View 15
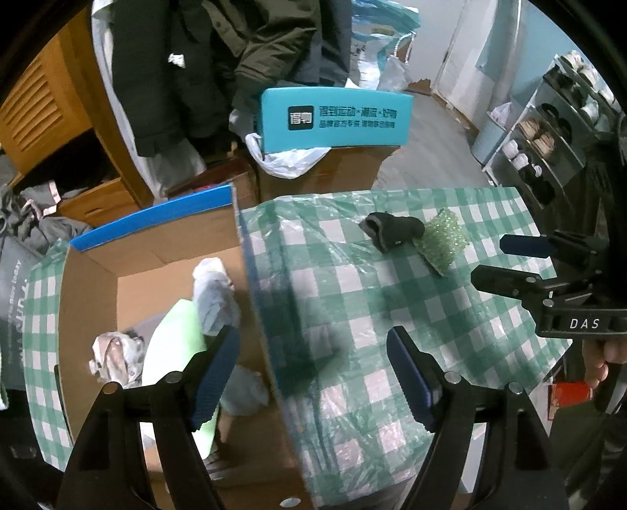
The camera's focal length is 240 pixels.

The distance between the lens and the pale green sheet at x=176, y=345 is twenty-one centimetres.
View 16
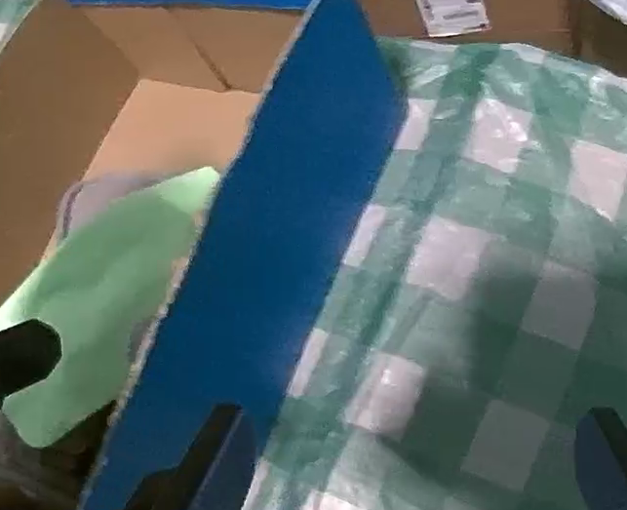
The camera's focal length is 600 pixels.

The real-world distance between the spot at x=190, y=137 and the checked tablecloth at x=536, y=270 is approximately twenty-three centimetres.
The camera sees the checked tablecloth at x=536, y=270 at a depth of twenty-six centimetres.
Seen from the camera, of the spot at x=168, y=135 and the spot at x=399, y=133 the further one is the spot at x=168, y=135.
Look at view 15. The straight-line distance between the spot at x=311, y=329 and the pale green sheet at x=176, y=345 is fifteen centimetres.
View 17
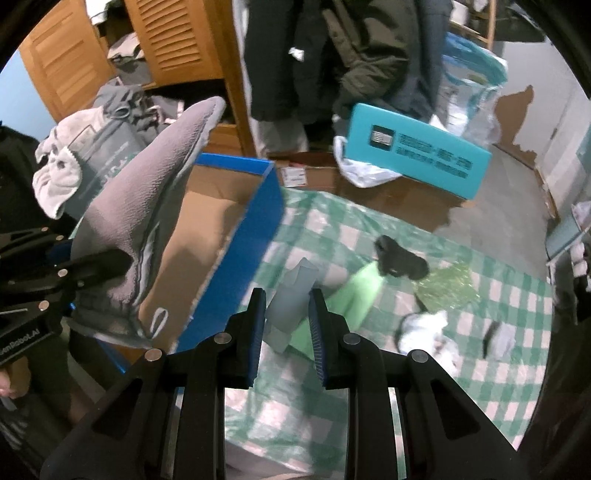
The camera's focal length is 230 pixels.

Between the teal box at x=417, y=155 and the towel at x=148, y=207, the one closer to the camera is the towel.
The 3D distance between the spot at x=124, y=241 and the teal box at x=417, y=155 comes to fifty-two centimetres.
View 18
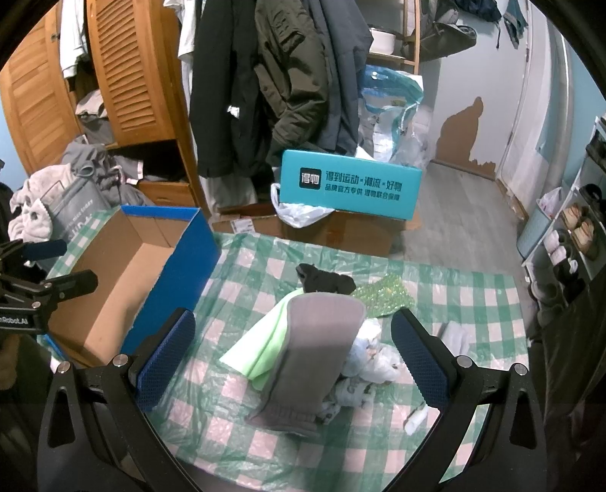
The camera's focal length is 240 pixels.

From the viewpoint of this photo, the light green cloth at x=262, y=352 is thirty centimetres away.
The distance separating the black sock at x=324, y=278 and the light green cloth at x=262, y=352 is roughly fourteen centimetres.
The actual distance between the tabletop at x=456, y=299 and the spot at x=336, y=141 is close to forty-four centimetres.
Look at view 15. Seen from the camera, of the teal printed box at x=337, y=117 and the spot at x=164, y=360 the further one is the teal printed box at x=337, y=117.
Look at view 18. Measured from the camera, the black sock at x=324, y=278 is thirty-five centimetres away.
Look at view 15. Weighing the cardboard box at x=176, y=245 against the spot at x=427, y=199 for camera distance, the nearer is the cardboard box at x=176, y=245.
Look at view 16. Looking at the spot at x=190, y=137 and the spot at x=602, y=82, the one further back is the spot at x=190, y=137.
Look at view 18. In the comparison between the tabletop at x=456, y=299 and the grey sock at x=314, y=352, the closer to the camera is the grey sock.
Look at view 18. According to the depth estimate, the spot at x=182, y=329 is nine centimetres from the camera.
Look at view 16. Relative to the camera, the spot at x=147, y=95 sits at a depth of forty-one centimetres.
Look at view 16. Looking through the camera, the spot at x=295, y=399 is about twenty-eight centimetres away.
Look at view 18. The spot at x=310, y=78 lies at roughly forty-one centimetres from the camera.
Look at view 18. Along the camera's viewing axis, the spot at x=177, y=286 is twenty-nine centimetres out.
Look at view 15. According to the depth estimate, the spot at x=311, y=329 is twenty-six centimetres from the camera.
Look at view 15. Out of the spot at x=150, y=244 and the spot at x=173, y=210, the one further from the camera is the spot at x=150, y=244.
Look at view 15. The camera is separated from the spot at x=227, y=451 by nineteen centimetres.
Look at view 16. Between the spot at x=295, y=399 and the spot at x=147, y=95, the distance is twenty-five centimetres.
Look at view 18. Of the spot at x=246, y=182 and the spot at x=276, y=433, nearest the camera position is the spot at x=276, y=433.
